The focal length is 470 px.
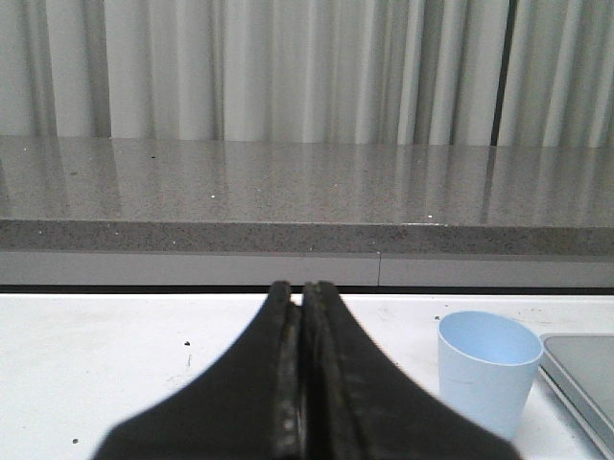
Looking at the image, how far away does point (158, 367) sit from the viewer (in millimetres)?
450

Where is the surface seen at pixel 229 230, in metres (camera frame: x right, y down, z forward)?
(-0.096, 0.027, 0.578)

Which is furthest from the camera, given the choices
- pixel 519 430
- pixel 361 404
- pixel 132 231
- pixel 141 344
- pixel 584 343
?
pixel 132 231

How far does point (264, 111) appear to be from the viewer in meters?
1.18

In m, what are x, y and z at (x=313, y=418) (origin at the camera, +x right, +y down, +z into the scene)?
(0.001, 0.040, 0.090)

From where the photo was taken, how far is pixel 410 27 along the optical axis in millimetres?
1121

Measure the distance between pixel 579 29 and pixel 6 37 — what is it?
133.2 centimetres

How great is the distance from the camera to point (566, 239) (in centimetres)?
58.8

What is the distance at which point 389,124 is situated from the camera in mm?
1213

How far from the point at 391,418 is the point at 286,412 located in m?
0.01

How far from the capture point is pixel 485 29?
112.6 cm

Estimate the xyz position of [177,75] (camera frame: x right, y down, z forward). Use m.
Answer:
(-0.306, -0.315, 1.115)

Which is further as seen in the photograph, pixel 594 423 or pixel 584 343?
pixel 584 343

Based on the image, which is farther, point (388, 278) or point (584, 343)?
point (388, 278)

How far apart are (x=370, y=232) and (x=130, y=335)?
29.7cm

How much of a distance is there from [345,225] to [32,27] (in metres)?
0.96

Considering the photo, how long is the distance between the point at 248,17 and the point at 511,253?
0.80 m

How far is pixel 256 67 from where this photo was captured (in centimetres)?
112.6

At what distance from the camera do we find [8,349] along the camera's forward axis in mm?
474

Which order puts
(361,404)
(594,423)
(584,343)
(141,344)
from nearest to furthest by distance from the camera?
1. (361,404)
2. (594,423)
3. (584,343)
4. (141,344)

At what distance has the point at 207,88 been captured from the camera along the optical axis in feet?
3.79

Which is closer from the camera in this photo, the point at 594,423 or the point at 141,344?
the point at 594,423
